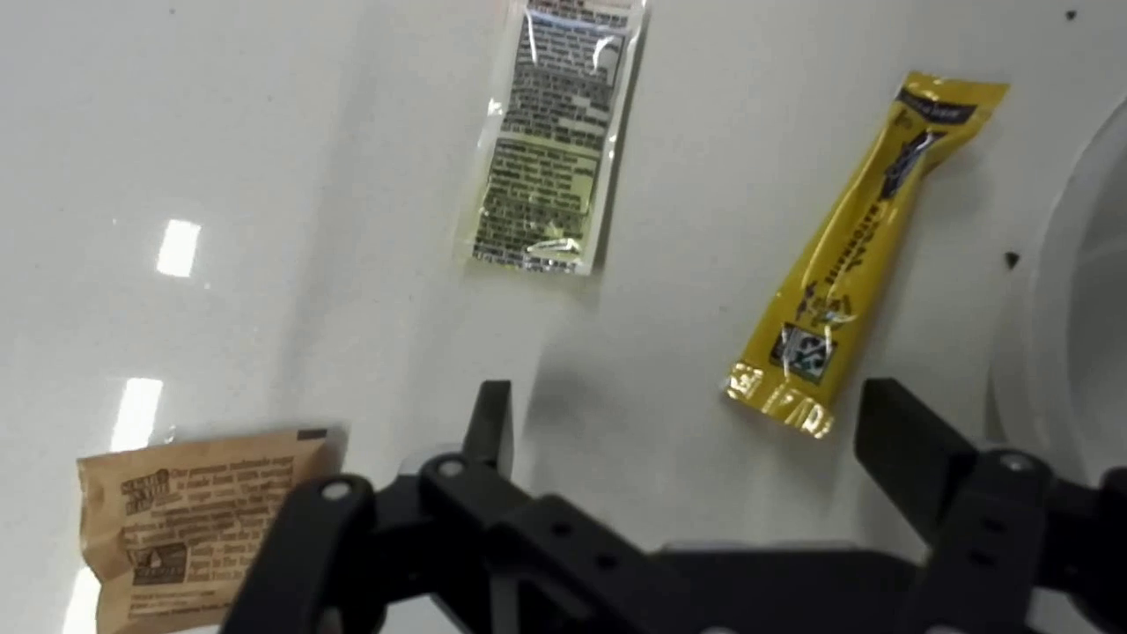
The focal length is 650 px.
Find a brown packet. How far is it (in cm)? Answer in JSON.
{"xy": [195, 520], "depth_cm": 15.8}
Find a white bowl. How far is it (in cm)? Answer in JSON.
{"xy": [1086, 317], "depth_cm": 18.0}
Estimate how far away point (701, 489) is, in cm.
17.2
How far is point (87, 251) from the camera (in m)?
0.17
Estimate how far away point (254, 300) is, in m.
0.17
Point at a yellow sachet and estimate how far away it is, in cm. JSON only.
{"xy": [841, 254], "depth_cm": 16.9}
